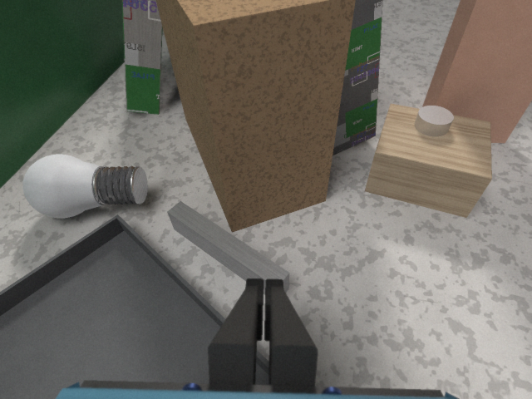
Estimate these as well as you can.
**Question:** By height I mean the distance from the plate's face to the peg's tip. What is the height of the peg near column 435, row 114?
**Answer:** 1.0 centimeters

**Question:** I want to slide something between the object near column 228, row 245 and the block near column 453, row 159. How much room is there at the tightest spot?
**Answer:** 9.4 centimeters

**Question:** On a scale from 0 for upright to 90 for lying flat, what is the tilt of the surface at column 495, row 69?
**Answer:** 0°

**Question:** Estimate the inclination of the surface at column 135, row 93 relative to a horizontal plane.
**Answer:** 90°

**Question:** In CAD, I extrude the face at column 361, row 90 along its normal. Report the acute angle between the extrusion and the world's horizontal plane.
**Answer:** 0°

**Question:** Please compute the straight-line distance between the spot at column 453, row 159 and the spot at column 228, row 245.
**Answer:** 14.7 centimeters

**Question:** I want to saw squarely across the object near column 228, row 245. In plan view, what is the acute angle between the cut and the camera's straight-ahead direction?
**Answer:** 38°

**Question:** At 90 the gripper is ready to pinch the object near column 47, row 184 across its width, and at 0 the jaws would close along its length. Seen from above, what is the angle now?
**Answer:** 0°

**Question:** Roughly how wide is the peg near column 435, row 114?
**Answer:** 2.2 centimeters

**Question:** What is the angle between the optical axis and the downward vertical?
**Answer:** 42°

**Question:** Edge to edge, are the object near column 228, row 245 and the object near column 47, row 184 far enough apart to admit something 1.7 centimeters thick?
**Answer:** yes

